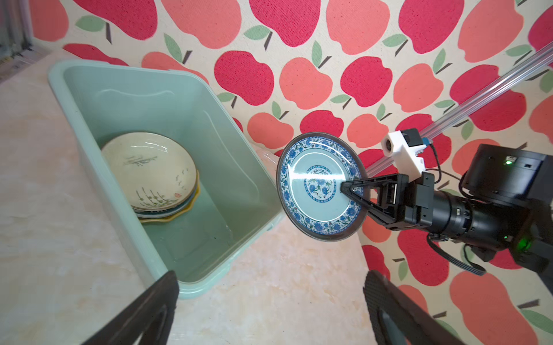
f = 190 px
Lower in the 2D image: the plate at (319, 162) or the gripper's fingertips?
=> The gripper's fingertips.
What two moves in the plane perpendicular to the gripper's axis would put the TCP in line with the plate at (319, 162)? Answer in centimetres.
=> Right: 7.9 centimetres, down: 4.1 centimetres.
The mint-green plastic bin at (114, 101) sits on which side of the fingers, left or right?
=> Left.
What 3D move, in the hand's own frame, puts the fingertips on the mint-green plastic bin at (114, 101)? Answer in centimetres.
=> Left: 28.4 centimetres, up: 3.3 centimetres, forward: 30.9 centimetres.
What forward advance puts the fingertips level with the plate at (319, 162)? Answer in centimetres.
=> 21.7 centimetres.
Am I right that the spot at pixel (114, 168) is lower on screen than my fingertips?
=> No.
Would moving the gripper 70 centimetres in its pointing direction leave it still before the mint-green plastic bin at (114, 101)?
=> No.
